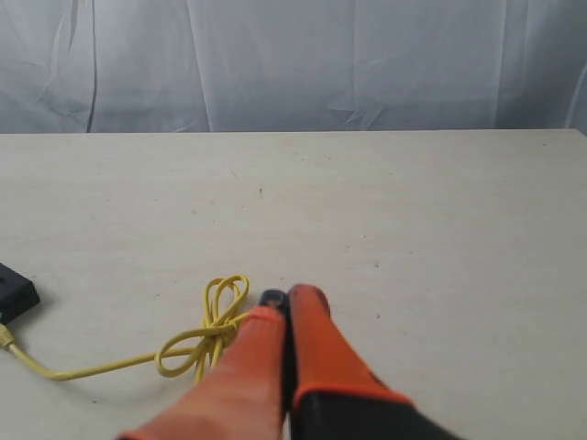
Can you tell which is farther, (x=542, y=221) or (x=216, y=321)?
(x=542, y=221)

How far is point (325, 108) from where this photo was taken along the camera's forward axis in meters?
0.747

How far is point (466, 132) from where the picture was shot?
0.664m

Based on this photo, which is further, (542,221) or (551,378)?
(542,221)

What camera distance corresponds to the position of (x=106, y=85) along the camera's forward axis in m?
0.768

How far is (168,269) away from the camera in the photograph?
16.85 inches

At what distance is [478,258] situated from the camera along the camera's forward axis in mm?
424

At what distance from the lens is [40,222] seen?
0.508m

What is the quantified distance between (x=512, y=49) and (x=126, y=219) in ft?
1.917

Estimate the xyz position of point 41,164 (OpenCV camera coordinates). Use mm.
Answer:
(-348, -50, 634)

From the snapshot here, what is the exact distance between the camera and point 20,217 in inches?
20.34

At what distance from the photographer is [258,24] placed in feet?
2.254

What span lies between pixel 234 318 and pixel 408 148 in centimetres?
38.6

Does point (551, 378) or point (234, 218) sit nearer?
point (551, 378)

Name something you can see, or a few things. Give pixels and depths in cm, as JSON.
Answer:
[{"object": "box", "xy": [14, 294], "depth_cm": 37.4}]

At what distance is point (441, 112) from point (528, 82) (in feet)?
0.424

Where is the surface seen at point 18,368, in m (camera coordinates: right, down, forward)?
(-0.202, 0.125, 0.337)

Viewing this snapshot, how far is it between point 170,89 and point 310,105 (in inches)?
9.30
